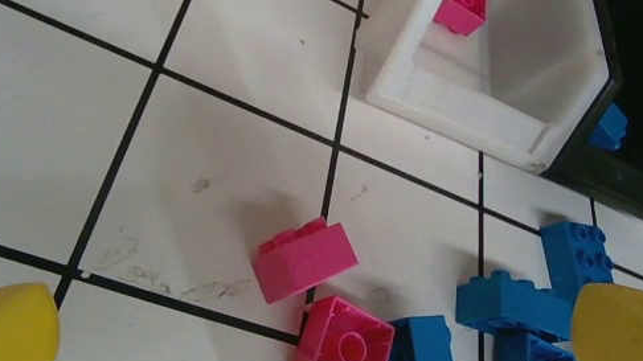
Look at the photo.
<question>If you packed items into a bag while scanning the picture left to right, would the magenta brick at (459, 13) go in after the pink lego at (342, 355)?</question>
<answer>yes</answer>
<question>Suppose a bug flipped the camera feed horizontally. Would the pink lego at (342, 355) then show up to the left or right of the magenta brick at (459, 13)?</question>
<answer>right</answer>
